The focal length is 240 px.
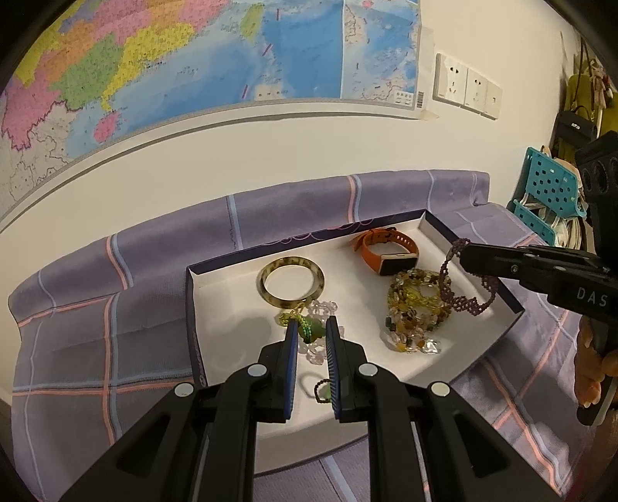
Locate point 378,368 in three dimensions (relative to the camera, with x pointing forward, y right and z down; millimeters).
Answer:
(78, 25, 37)

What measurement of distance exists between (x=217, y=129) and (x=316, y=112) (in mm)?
121

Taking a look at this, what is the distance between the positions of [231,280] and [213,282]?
19 mm

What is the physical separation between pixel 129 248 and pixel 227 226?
0.13 metres

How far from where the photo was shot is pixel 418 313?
200mm

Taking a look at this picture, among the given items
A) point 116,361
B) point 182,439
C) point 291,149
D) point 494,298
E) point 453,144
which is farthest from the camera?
point 453,144

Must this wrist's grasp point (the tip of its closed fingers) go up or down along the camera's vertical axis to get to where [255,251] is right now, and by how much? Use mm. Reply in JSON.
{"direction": "up", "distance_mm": 50}

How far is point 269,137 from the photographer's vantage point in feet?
0.82

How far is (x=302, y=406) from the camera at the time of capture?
151 mm

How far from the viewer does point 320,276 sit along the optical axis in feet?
0.75

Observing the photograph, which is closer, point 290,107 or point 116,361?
point 116,361

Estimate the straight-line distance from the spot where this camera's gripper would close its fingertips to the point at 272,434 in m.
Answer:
0.09

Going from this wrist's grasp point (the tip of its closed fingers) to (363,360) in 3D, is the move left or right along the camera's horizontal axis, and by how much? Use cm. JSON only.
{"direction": "right", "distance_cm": 2.1}

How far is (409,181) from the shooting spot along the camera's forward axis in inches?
13.72

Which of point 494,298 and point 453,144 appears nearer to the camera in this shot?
point 494,298

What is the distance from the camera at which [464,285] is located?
0.23m

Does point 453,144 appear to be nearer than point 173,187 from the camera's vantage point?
No

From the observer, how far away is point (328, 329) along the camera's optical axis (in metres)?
0.11

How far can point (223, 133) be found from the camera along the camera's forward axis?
22.4 cm

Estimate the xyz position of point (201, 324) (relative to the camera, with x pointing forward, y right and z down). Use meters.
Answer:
(0.196, -0.099, 0.053)

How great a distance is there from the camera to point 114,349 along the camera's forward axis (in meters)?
0.16

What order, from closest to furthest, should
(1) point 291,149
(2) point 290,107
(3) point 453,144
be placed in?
(2) point 290,107 → (1) point 291,149 → (3) point 453,144

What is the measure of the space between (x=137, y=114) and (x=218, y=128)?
0.322 feet

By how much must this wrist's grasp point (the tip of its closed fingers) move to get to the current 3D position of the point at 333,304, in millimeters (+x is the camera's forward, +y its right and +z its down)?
(80, 22, -1)

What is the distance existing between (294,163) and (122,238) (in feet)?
0.80

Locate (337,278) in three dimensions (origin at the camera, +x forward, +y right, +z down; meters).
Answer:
(0.236, 0.028, 0.012)

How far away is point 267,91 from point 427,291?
0.28 meters
